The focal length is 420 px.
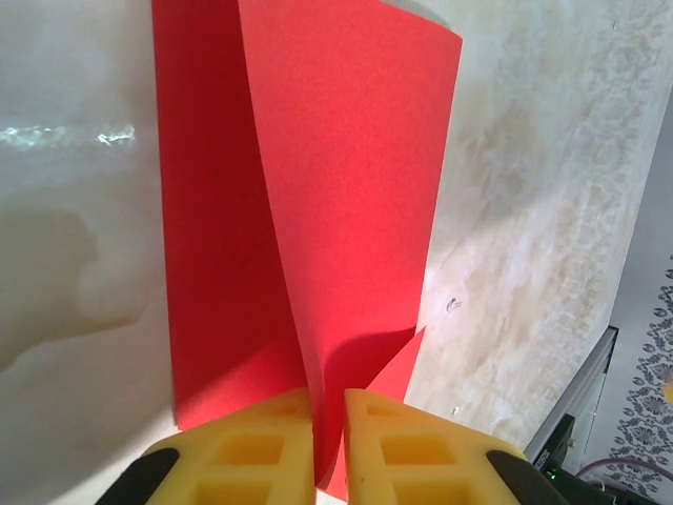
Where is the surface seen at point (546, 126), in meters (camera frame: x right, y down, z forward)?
(0.110, -0.066, 0.209)

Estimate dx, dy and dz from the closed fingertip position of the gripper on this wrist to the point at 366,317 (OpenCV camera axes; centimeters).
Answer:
(1.1, -1.4, 4.2)

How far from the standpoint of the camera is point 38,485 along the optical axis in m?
0.076

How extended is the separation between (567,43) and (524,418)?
0.913ft

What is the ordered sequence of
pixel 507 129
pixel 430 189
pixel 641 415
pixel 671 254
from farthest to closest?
pixel 641 415 → pixel 671 254 → pixel 507 129 → pixel 430 189

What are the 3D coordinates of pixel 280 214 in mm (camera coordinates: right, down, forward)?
(-12, -10, 99)

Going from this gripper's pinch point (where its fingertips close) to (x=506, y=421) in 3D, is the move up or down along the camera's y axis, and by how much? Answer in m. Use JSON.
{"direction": "down", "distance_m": 0.086}

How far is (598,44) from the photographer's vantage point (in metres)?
0.234

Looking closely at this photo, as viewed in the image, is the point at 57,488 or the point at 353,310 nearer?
the point at 57,488

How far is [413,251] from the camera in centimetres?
14.6

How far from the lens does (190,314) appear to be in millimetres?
89

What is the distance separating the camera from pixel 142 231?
7.8 centimetres

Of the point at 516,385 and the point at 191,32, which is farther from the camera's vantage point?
the point at 516,385

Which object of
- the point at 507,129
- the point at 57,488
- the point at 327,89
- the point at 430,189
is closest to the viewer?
the point at 57,488

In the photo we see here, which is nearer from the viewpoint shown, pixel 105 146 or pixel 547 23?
pixel 105 146

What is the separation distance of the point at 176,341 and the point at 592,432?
827mm

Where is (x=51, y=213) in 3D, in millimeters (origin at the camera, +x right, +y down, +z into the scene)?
(-45, -7, 66)

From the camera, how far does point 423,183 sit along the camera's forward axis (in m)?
0.139

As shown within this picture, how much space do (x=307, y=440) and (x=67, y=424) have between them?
0.047 meters

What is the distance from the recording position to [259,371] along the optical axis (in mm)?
106

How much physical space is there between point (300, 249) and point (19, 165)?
61mm

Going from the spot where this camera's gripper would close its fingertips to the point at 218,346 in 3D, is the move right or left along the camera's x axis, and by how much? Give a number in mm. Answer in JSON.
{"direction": "left", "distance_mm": 27}

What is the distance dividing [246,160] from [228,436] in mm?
54

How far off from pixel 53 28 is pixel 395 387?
14.9 centimetres

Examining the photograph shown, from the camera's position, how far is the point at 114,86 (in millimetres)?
68

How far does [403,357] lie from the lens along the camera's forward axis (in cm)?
16.1

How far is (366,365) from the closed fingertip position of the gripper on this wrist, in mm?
50
